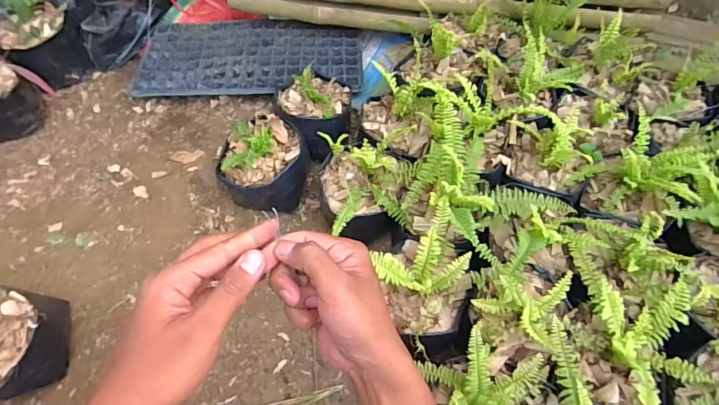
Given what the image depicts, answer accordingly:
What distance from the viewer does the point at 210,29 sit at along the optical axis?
1133 mm

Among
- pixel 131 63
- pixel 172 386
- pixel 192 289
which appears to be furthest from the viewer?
pixel 131 63

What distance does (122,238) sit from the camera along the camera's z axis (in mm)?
817

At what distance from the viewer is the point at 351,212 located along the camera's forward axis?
27.36 inches

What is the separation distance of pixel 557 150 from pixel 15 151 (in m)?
1.098

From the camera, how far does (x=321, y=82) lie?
2.994 feet

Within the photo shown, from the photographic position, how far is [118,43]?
1099 mm

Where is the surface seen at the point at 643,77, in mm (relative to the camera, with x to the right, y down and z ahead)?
(618, -271, 940)

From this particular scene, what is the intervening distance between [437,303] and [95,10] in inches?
42.75

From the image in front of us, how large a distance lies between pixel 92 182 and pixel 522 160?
852 millimetres

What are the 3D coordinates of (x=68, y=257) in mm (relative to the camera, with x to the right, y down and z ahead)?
(-532, 101, 790)

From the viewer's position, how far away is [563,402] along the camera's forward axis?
1.774 ft

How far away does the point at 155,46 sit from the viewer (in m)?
1.087

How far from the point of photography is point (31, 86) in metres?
0.934

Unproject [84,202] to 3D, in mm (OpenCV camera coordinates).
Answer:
(-549, -1, 863)

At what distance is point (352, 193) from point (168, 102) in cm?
57.7

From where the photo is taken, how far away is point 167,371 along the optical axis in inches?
10.41

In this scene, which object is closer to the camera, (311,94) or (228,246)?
(228,246)

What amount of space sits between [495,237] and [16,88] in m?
1.001

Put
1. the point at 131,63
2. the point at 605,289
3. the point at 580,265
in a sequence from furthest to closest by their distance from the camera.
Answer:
the point at 131,63, the point at 580,265, the point at 605,289

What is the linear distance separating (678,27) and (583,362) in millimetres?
1060
